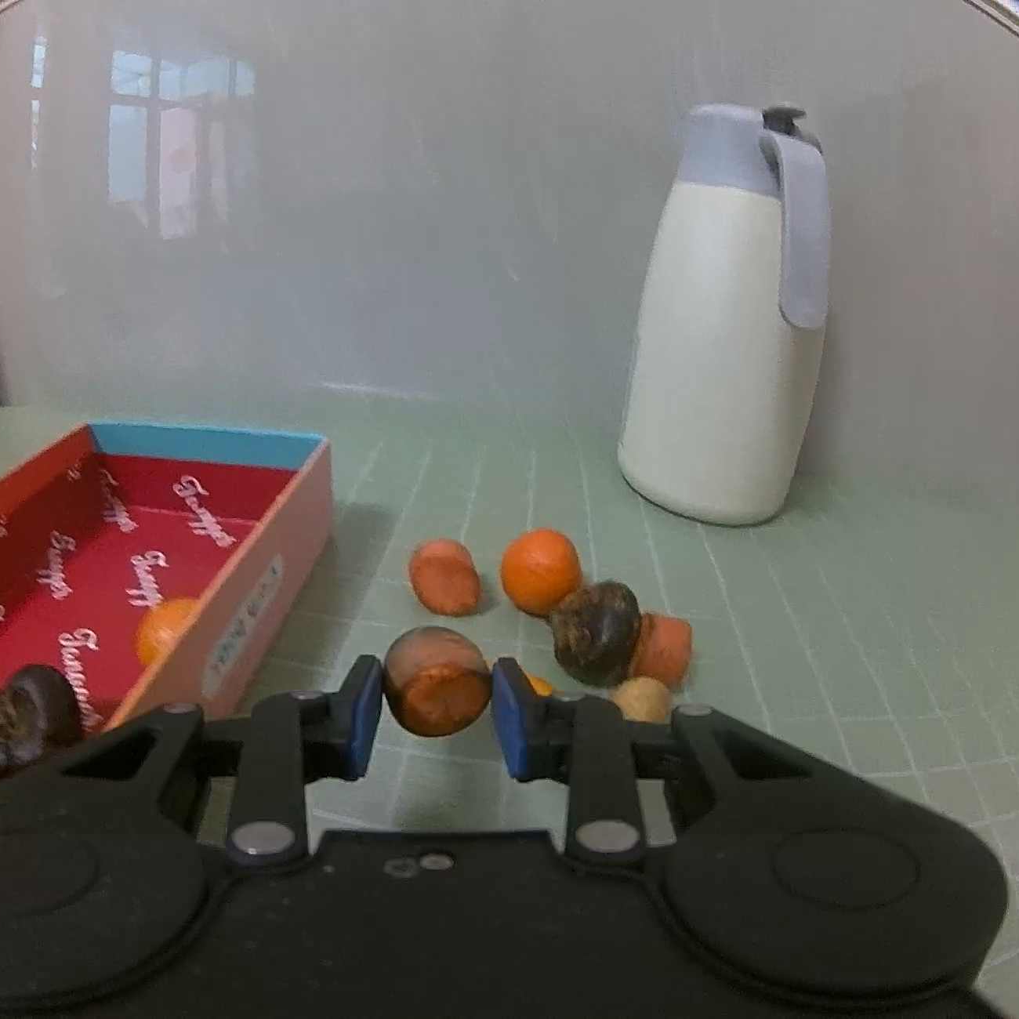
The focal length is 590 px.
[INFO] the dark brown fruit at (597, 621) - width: 3.5 centimetres.
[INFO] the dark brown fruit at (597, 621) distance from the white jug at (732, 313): 20.0 centimetres.
